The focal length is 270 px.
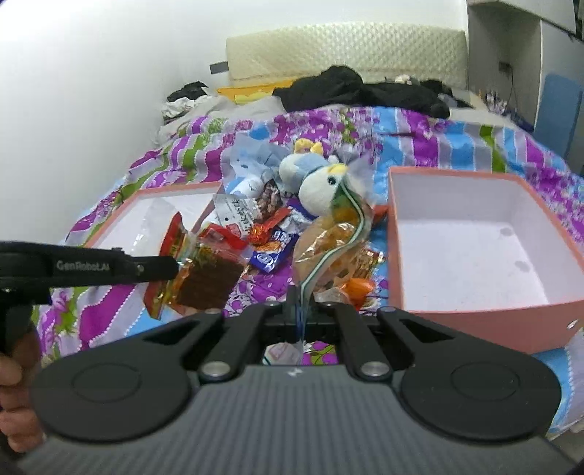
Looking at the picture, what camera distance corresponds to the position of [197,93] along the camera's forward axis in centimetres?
188.8

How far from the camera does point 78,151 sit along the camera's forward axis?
106.3cm

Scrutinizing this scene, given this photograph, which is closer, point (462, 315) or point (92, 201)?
point (462, 315)

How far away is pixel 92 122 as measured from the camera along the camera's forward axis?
3.697 feet

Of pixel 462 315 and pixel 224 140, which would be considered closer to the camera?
pixel 462 315

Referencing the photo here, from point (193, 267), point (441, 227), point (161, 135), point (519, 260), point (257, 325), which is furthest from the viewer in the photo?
point (161, 135)

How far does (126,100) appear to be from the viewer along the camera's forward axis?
4.522 feet

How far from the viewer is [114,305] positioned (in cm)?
41.8

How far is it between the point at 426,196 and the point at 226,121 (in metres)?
0.770

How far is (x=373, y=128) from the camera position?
75.2 cm

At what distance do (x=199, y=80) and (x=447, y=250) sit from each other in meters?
2.319

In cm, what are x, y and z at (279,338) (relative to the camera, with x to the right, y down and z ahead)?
(-0.6, 3.9, 8.9)

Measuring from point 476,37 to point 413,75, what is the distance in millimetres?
665

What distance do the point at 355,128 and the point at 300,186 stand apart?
0.289 meters

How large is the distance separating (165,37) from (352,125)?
194.5 centimetres

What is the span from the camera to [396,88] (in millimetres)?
991

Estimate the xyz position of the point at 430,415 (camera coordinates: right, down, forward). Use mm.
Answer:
(26, 36, 38)

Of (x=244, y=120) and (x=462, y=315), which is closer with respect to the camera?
(x=462, y=315)

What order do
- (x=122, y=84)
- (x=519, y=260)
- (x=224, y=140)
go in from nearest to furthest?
(x=519, y=260) → (x=224, y=140) → (x=122, y=84)

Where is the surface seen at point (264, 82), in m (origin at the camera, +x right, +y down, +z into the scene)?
(-0.246, -1.098, 1.861)

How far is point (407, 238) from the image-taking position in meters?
0.502

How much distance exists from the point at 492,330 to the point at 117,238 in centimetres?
78.9

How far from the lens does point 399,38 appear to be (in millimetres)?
1492
